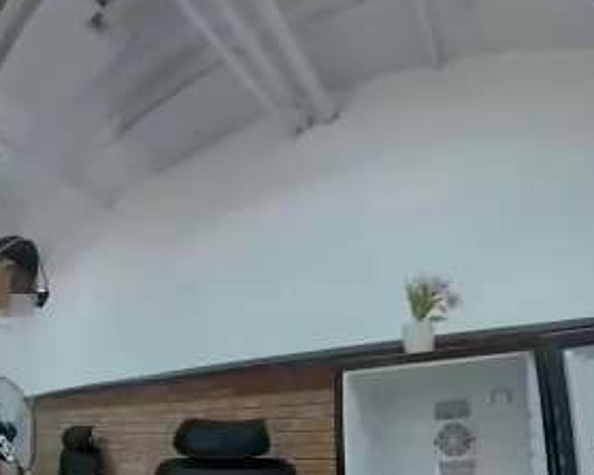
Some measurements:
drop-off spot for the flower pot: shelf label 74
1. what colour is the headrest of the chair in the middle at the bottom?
black
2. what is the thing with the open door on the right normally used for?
it's normally used to keep food and drinks cold.
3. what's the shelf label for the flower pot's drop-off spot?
74
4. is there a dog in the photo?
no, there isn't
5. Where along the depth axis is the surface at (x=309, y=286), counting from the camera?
4.9 feet
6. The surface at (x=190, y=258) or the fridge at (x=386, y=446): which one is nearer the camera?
the fridge at (x=386, y=446)
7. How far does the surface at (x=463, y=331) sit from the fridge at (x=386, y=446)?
1.8 feet
